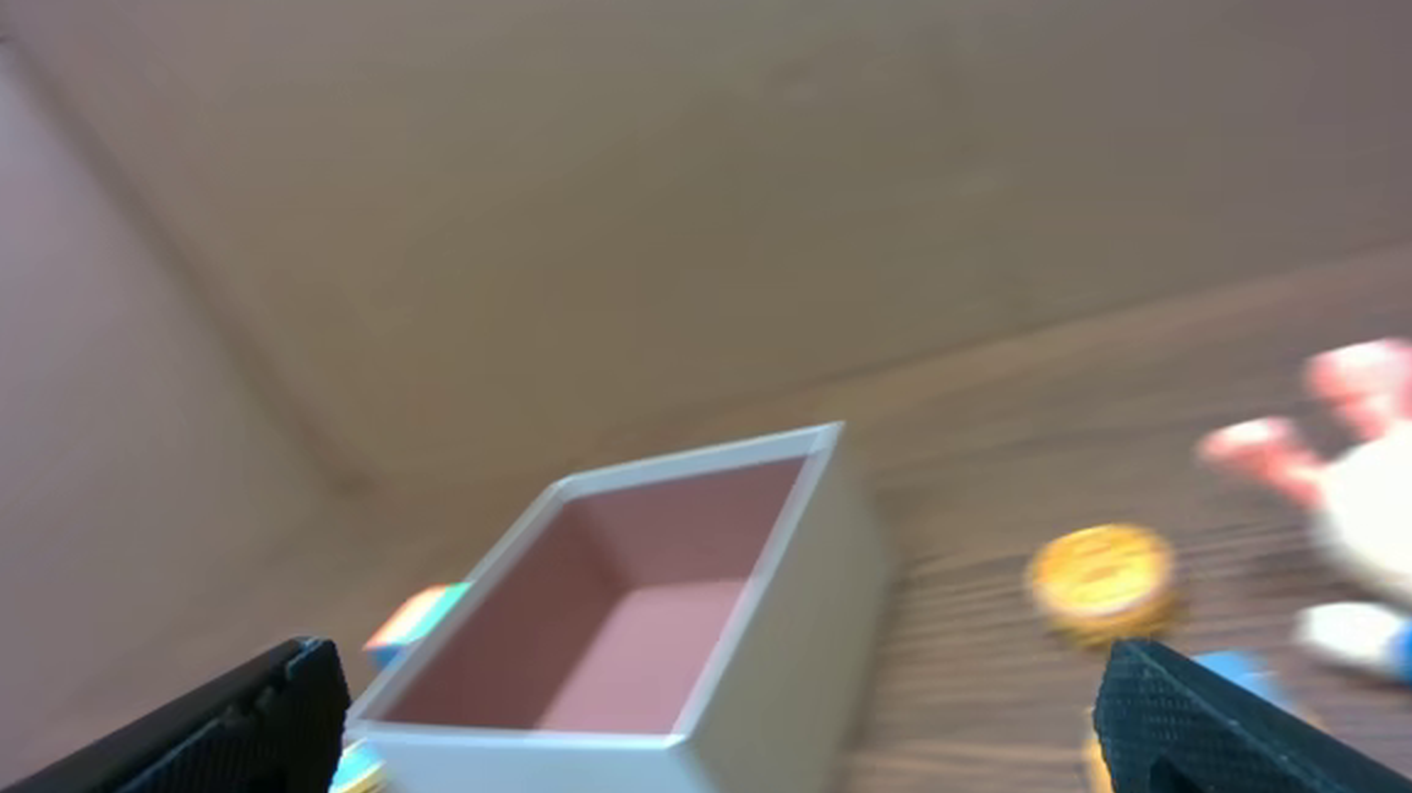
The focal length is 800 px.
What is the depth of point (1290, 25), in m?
0.448
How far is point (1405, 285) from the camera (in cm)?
45.0
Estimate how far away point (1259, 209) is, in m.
0.497
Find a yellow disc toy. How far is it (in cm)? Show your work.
Location: (1102, 571)
Opposite edges: (1034, 597), (1173, 571)
Size in pixels = √((1173 − 1034)² + (597 − 571)²) = 141 px
True size ≈ 5.5 cm
Depth = focal length × true size ÷ size in pixels = 800 × 5.5 ÷ 141 = 31.2 cm
